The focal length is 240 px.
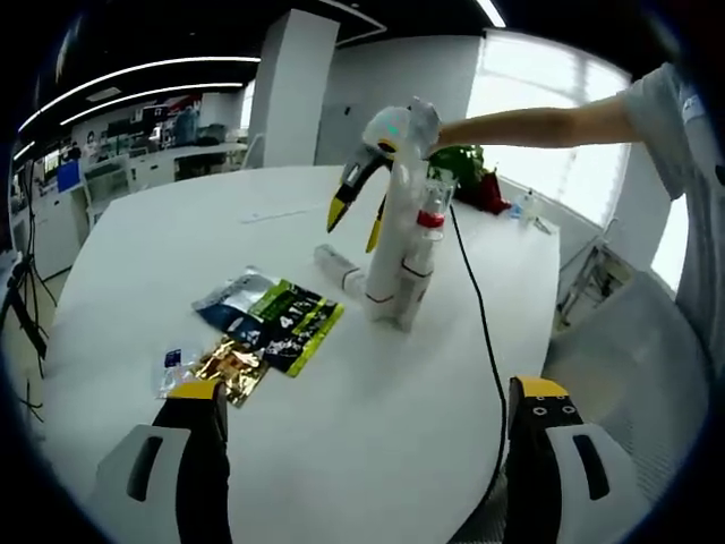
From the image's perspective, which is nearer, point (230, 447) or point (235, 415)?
point (230, 447)

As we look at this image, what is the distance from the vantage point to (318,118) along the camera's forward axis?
103.01 inches

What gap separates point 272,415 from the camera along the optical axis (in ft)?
0.543

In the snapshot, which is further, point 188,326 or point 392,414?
point 188,326

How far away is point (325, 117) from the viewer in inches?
125.61

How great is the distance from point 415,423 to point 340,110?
12.520 feet

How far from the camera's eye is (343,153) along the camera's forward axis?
3228 millimetres

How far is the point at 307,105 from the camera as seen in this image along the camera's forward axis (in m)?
2.408

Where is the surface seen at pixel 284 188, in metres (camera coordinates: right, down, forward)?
(-0.263, -0.265, 0.701)

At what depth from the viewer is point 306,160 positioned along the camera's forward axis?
112.83 inches

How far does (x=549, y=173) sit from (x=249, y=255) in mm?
2569

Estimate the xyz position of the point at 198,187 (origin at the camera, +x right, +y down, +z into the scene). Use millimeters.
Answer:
(-577, -288, 635)

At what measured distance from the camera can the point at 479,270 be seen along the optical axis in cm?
46.0

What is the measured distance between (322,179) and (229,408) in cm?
86.7

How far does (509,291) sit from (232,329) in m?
0.462

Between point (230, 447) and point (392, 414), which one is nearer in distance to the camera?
point (230, 447)

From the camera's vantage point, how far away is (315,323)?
0.870 ft
